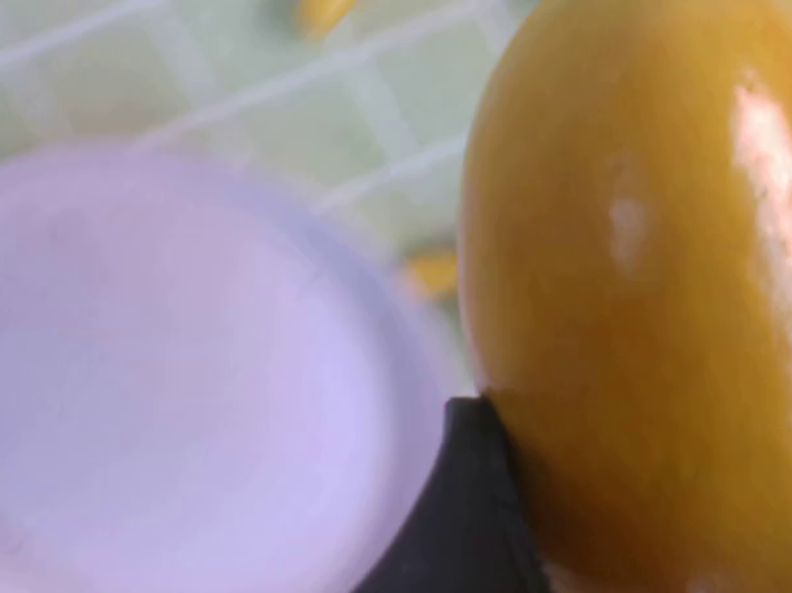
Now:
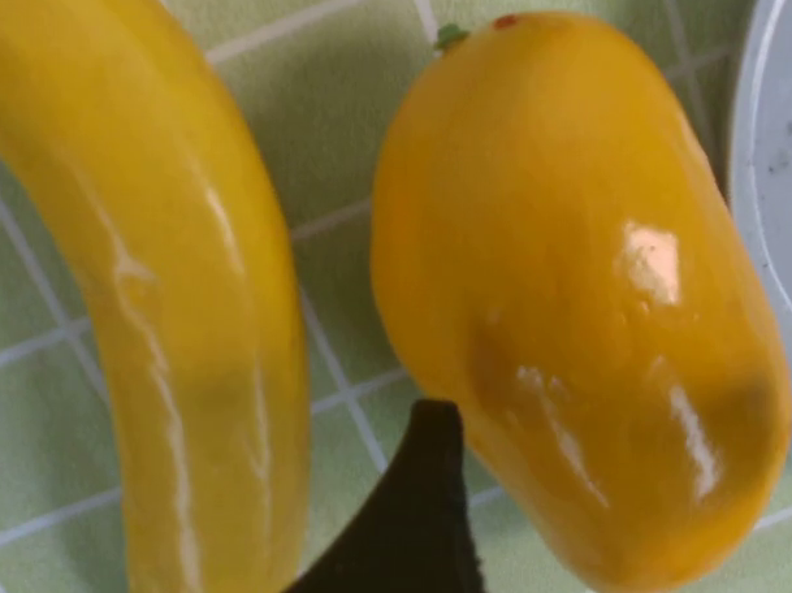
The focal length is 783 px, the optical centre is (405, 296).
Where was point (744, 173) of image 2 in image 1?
out of view
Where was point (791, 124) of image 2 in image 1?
out of view
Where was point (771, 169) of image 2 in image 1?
out of view
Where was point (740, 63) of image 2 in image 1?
out of view
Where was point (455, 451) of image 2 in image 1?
on the gripper
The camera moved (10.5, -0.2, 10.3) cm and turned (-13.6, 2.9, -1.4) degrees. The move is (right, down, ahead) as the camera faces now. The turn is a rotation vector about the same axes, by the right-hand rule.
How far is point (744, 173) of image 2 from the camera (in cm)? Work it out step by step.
In image 1: out of view, so can't triangulate
Depth ≈ 16.4 cm
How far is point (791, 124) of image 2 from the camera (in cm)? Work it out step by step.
In image 1: out of view, so can't triangulate
Depth ≈ 16.6 cm
